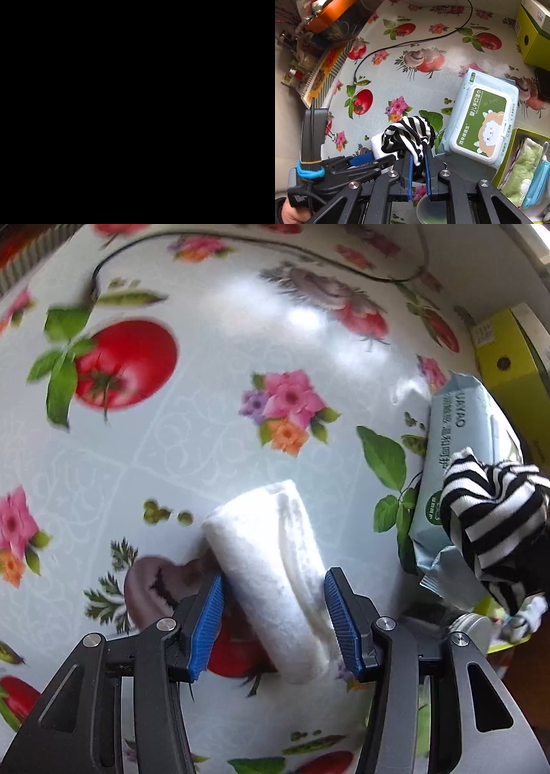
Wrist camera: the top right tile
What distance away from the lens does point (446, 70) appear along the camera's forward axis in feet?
0.799

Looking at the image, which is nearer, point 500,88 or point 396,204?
point 500,88

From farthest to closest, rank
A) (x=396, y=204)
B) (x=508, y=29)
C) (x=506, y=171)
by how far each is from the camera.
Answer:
(x=508, y=29)
(x=396, y=204)
(x=506, y=171)

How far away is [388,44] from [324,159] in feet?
1.296

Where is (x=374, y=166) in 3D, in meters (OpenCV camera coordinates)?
(-0.051, 0.072, 0.154)

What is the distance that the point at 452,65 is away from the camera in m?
0.243

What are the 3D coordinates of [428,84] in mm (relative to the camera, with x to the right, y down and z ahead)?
(32, -55, 247)

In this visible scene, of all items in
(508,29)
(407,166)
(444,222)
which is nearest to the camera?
(407,166)

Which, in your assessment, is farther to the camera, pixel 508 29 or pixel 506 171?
pixel 508 29

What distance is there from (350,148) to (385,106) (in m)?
0.136

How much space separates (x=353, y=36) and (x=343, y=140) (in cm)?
43.4

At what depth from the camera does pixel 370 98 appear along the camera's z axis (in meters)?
0.290

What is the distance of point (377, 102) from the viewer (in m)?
0.278

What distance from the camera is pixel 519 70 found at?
189 mm

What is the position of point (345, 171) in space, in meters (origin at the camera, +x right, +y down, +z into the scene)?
(-0.084, 0.072, 0.128)

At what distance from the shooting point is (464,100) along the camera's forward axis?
0.155 meters

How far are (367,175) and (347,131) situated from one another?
20.3 centimetres

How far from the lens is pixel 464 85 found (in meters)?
0.165

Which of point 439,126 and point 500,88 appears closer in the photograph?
point 500,88

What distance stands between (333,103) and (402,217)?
0.360 metres

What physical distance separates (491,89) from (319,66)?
698 mm

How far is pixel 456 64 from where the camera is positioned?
0.790 ft

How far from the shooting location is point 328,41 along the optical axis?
468mm
